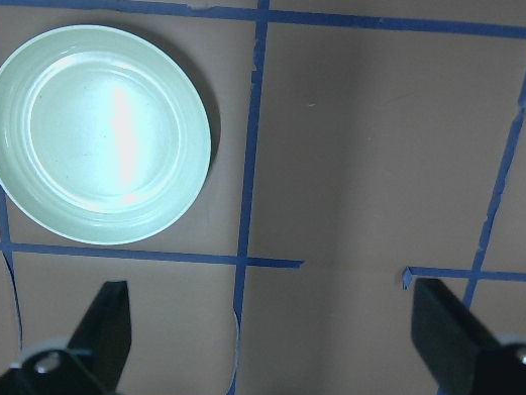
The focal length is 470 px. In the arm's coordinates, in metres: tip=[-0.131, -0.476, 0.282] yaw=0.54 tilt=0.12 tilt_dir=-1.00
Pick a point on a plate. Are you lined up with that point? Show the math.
Plate: at (97, 132)
Going straight down, the gripper lands at: (253, 119)
Offset right in the picture ≈ -0.141 m
Offset up in the picture ≈ -0.008 m
Picture right, in the arm's axes = (cos(yaw), sin(yaw)) = (cos(0.54), sin(0.54)) = (0.858, 0.514)
Picture up, in the arm's axes = (-sin(yaw), cos(yaw)) = (-0.514, 0.858)
Move = offset right × picture right + offset up × picture up = -0.141 × (0.858, 0.514) + (-0.008) × (-0.514, 0.858) = (-0.117, -0.079) m
Target = tip + move = (-0.131, -0.476) + (-0.117, -0.079) = (-0.248, -0.555) m
Distance to move = √((-0.117)² + (-0.079)²) = 0.141 m
Lined up (within 0.02 m)? 0.141 ≥ 0.02, so no
